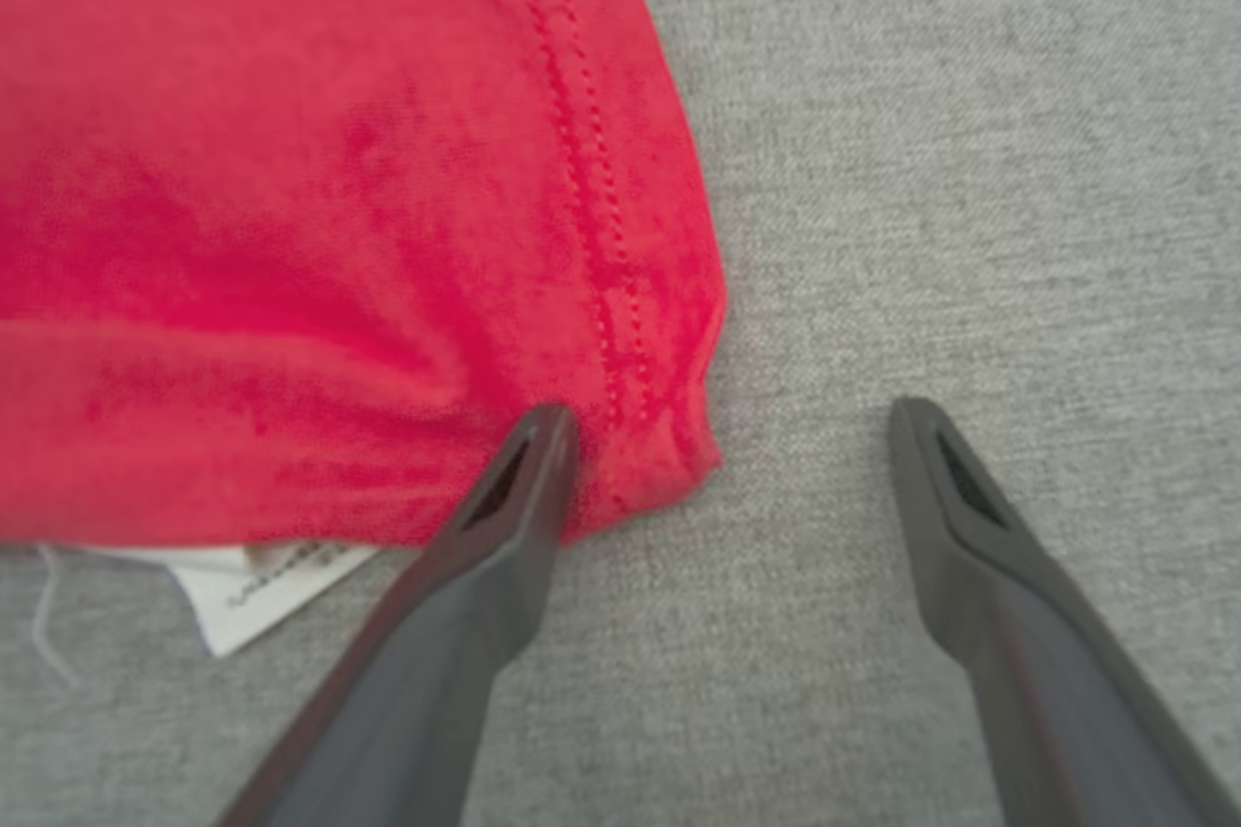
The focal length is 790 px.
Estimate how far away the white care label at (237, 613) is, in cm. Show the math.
Actual size: about 1.2 cm
Endpoints: (235, 549), (239, 649)
Size in the image = sqrt((239 - 235)^2 + (649 - 549)^2) = 100 px
Depth = focal length * actual size / size in the image = 790 * 1.2 / 100 = 9.5 cm
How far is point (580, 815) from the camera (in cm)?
8.9
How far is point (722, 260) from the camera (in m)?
0.11
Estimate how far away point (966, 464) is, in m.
0.09
